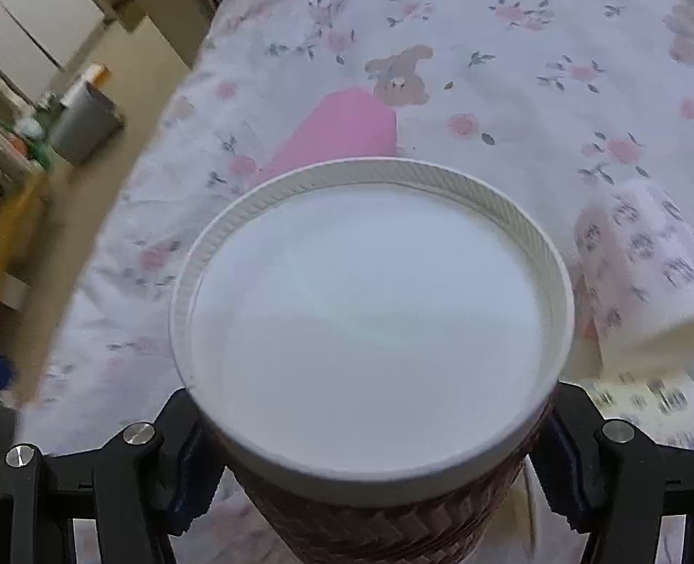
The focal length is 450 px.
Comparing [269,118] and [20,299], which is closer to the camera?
[269,118]

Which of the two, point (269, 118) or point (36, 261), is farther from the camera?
point (36, 261)

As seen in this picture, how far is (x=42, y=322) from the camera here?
1138mm

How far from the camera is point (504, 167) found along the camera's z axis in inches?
9.52

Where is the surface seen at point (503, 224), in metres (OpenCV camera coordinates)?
(0.027, -0.010, 0.073)

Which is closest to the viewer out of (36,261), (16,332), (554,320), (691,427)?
(554,320)

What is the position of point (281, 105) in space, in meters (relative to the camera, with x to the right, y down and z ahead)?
(-0.052, -0.133, 0.318)

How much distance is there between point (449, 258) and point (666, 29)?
339mm

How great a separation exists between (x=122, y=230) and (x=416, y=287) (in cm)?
29.8

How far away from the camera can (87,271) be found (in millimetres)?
301

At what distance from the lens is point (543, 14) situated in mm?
281

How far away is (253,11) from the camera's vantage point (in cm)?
38.7

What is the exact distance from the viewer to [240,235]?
7.6cm

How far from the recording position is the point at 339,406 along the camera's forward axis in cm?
5.9

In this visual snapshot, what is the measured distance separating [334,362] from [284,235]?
24 millimetres

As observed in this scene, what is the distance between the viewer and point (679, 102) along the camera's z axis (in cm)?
21.4

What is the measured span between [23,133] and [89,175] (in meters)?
0.730

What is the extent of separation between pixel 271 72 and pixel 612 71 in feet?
0.883

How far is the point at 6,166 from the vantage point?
44.78 inches

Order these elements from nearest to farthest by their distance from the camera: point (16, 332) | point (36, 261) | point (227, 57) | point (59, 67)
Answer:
point (227, 57) → point (16, 332) → point (36, 261) → point (59, 67)

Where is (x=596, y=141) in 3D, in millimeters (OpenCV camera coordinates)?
(149, -81, 226)

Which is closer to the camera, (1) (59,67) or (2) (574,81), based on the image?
(2) (574,81)

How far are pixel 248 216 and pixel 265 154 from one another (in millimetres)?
242
